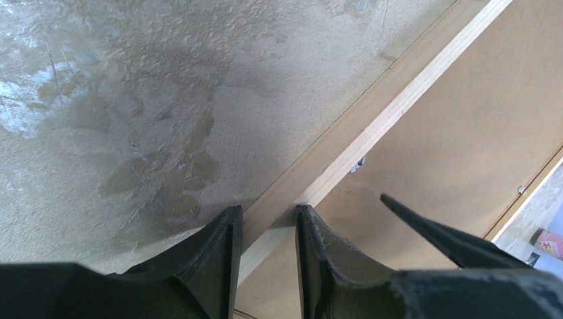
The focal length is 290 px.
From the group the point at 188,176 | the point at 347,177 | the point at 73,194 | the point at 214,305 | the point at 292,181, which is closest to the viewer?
the point at 214,305

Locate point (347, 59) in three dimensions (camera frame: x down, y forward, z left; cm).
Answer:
(-5.2, 15.1, -3.4)

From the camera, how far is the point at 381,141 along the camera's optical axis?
0.618 feet

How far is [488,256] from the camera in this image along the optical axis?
0.432 feet

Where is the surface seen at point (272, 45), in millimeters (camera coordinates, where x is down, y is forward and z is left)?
(-49, 126, 4)

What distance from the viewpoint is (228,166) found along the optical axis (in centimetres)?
13.9

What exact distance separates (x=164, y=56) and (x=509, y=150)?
0.37 m

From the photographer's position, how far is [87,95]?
99 millimetres

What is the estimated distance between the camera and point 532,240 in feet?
1.98

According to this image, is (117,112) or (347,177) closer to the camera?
(117,112)

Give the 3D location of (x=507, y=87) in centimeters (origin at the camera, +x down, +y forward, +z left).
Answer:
(-6.4, 25.6, -20.3)

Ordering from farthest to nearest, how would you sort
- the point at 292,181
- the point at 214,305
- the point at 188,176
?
1. the point at 292,181
2. the point at 188,176
3. the point at 214,305

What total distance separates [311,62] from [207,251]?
0.10 metres

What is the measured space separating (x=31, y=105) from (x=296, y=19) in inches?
4.04

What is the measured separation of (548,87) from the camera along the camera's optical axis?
0.30 meters

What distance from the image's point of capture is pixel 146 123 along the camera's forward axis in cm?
11.2

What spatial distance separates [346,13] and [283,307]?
0.611ft

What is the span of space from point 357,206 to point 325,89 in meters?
0.09

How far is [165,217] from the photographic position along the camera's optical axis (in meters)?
0.13

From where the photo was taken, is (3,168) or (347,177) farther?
(347,177)

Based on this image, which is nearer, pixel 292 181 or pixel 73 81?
pixel 73 81

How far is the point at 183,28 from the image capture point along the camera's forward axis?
106 millimetres

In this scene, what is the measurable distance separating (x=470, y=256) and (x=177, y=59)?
153 mm
